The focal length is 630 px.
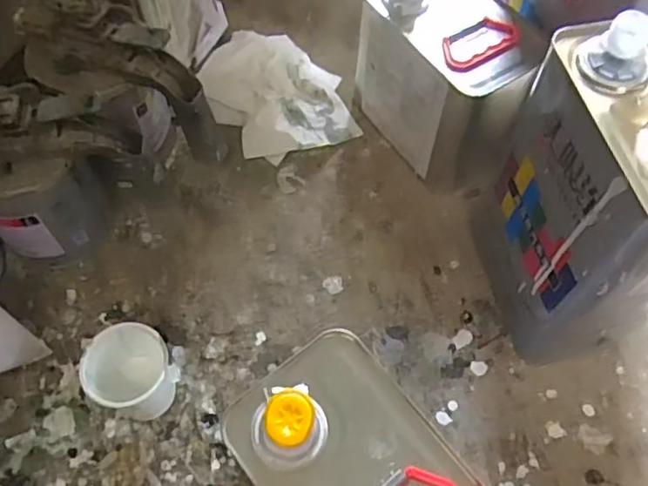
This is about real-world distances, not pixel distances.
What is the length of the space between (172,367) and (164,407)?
1.43 inches

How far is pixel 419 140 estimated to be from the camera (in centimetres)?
65.7

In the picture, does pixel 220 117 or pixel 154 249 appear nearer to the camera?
pixel 154 249

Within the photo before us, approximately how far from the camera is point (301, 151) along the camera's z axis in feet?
2.30

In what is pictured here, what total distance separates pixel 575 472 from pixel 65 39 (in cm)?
59.5

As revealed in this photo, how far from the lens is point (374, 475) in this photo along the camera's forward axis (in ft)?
1.30

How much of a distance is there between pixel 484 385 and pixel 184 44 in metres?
0.50

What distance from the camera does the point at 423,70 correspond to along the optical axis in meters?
0.58

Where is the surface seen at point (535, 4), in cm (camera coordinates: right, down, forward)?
(20.3, -22.9, 60.2)

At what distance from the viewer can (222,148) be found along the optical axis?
0.64 metres

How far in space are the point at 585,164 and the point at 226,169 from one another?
39.5 centimetres

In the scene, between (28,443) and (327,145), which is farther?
(327,145)

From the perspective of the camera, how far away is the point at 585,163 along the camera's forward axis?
0.42 meters

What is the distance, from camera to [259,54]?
2.349 ft

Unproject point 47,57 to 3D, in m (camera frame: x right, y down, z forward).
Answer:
(-0.253, -0.169, 0.571)

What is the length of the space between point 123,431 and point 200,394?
0.240 ft

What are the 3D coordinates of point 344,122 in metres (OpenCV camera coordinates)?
(0.024, -0.139, 0.723)

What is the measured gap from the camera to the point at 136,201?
667mm

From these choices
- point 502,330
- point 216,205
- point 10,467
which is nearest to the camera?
point 10,467

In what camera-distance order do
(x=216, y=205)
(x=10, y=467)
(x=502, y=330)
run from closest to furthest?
(x=10, y=467) < (x=502, y=330) < (x=216, y=205)

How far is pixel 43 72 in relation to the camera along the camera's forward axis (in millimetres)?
574

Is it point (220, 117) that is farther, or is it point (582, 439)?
point (220, 117)

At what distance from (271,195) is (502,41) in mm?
278
